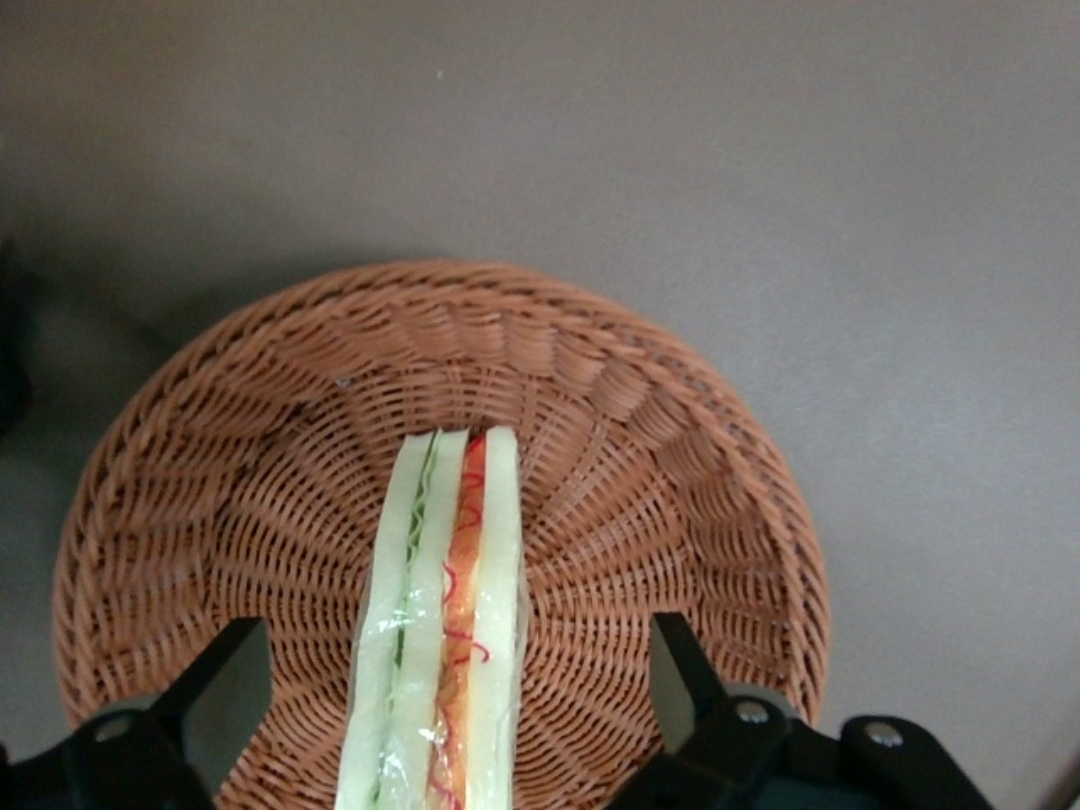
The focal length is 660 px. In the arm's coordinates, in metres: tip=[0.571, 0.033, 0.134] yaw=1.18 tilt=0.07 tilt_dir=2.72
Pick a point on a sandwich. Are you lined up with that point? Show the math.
Sandwich: at (437, 625)
Spot straight below the gripper: (508, 546)
Error right in the image ≈ -0.022 m
Error up in the image ≈ -0.020 m
Image right, in the arm's axes = (cos(yaw), sin(yaw)) = (cos(1.18), sin(1.18)) = (0.381, 0.925)
Image up, in the arm's axes = (-sin(yaw), cos(yaw)) = (-0.925, 0.381)
Move = error right × image right + error up × image up = -0.022 × (0.381, 0.925) + (-0.020) × (-0.925, 0.381) = (0.010, -0.028) m
Goal = tip + move = (0.571, 0.033) + (0.010, -0.028) = (0.581, 0.005) m
Length of the move = √(0.010² + (-0.028)²) = 0.030 m
Lined up (within 0.02 m)? 0.030 ≥ 0.02, so no
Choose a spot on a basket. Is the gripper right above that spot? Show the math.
Basket: at (675, 439)
Spot straight below the gripper: (508, 546)
Error right in the image ≈ 0.065 m
Error up in the image ≈ 0.032 m
Image right, in the arm's axes = (cos(yaw), sin(yaw)) = (cos(1.18), sin(1.18)) = (0.381, 0.925)
Image up, in the arm's axes = (-sin(yaw), cos(yaw)) = (-0.925, 0.381)
Move = error right × image right + error up × image up = 0.065 × (0.381, 0.925) + 0.032 × (-0.925, 0.381) = (-0.005, 0.072) m
Goal = tip + move = (0.571, 0.033) + (-0.005, 0.072) = (0.566, 0.105) m
Length of the move = √((-0.005)² + 0.072²) = 0.072 m
Lined up (within 0.02 m)? 0.072 ≥ 0.02, so no
